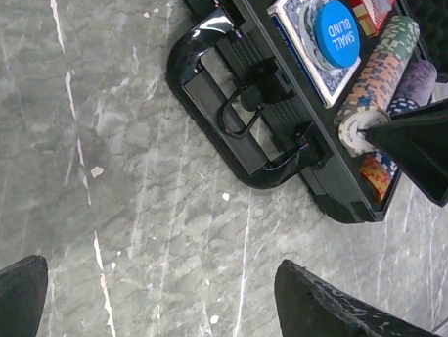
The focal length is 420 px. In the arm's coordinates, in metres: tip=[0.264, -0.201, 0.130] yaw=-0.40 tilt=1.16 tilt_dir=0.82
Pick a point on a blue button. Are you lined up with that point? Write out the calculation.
Blue button: at (336, 30)
Going straight down, the gripper lands at: (37, 268)
Gap right in the image ≈ 0.182 m
Gap up in the image ≈ 0.177 m
Image right, in the arm's axes = (cos(yaw), sin(yaw)) = (cos(-0.40), sin(-0.40)) = (0.921, -0.389)
Image up, in the arm's axes = (-sin(yaw), cos(yaw)) = (0.389, 0.921)
Move = gap right × image right + gap up × image up = 0.182 × (0.921, -0.389) + 0.177 × (0.389, 0.921) = (0.236, 0.092) m
New position = tip + move = (0.264, -0.201) + (0.236, 0.092) = (0.500, -0.109) m
Distance to move = √(0.236² + 0.092²) = 0.253 m
Lined up (within 0.02 m)? 0.253 ≥ 0.02, so no
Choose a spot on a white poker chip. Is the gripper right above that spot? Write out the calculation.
White poker chip: at (368, 117)
Going straight down, the gripper lands at: (37, 268)
Gap right in the image ≈ 0.235 m
Gap up in the image ≈ 0.125 m
Image right, in the arm's axes = (cos(yaw), sin(yaw)) = (cos(-0.40), sin(-0.40)) = (0.921, -0.389)
Image up, in the arm's axes = (-sin(yaw), cos(yaw)) = (0.389, 0.921)
Move = gap right × image right + gap up × image up = 0.235 × (0.921, -0.389) + 0.125 × (0.389, 0.921) = (0.265, 0.024) m
New position = tip + move = (0.264, -0.201) + (0.265, 0.024) = (0.529, -0.177) m
Distance to move = √(0.265² + 0.024²) = 0.266 m
Lined up (within 0.02 m)? 0.266 ≥ 0.02, so no
